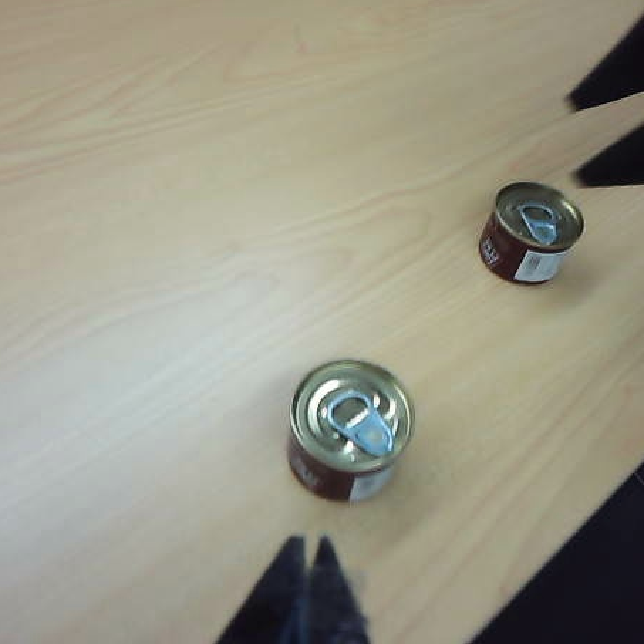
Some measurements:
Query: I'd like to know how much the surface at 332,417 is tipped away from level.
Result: around 5°
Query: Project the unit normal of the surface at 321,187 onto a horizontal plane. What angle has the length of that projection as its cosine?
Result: around 90°
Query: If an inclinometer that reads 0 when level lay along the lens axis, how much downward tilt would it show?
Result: around 52°
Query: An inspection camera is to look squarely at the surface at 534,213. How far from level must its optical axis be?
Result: around 86°
